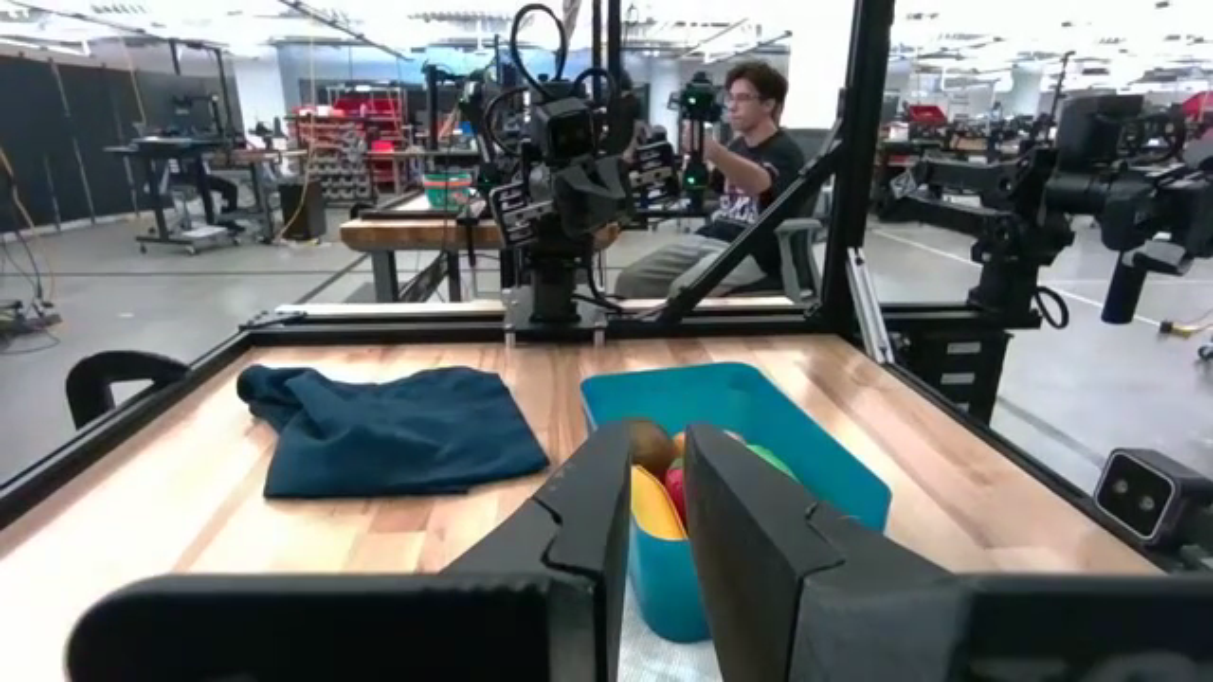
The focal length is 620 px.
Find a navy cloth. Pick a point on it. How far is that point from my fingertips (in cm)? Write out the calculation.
Where the fingertips would meet: pixel (667, 453), depth ≈ 11.0 cm
Navy cloth: pixel (423, 434), depth ≈ 50.4 cm
Ahead = object depth - fingertip depth = 50.4 - 11.0 = 39.4 cm
Right of the fingertips ≈ -16.3 cm
Down from the fingertips ≈ 5.4 cm
Distance = √(ahead² + right² + down²) = √(39.4² + (-16.3)² + 5.4²) = 43.0 cm
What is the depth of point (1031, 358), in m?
3.214
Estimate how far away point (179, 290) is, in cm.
410.2
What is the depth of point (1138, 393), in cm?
279.7
